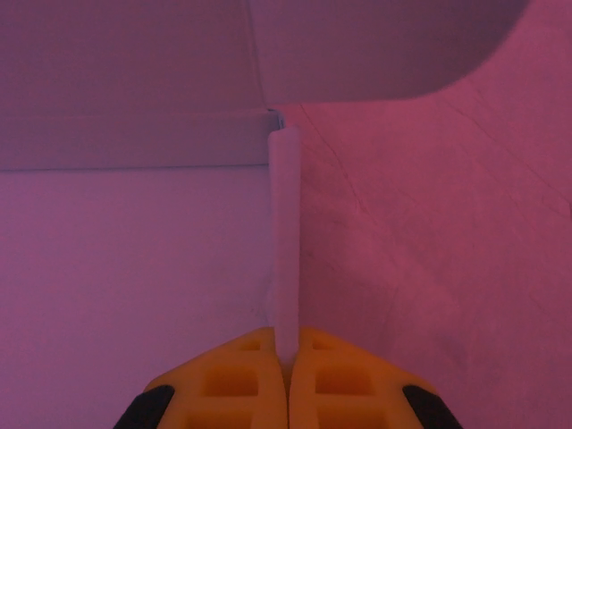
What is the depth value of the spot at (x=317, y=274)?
Approximately 119 mm.
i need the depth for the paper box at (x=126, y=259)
Approximately 122 mm.
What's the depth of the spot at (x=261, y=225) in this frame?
Approximately 118 mm.
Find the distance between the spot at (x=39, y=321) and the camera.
Approximately 123 mm.
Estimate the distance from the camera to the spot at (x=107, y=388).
Approximately 121 mm.
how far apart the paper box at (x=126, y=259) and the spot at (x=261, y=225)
Approximately 49 mm.
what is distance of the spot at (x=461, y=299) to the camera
Approximately 116 mm.
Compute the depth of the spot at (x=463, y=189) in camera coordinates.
Approximately 118 mm.
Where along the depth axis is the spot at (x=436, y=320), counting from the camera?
Approximately 116 mm.
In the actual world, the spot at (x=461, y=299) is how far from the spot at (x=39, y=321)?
Approximately 146 mm.
